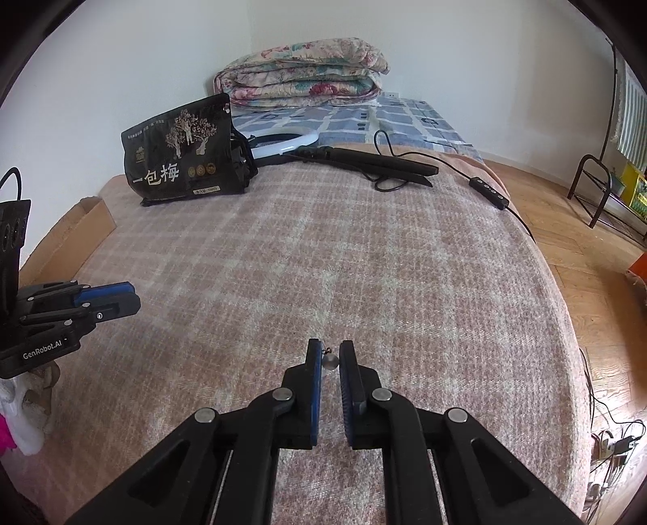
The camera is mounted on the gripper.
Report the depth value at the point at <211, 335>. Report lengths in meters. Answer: about 0.176 meters
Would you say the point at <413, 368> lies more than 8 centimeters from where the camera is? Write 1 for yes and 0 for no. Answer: 1
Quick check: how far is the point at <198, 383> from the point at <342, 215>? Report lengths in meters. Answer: about 0.217 meters
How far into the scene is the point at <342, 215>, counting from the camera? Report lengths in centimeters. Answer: about 26.8 centimeters
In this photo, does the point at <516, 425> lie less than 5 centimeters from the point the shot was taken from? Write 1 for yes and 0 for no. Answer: 0
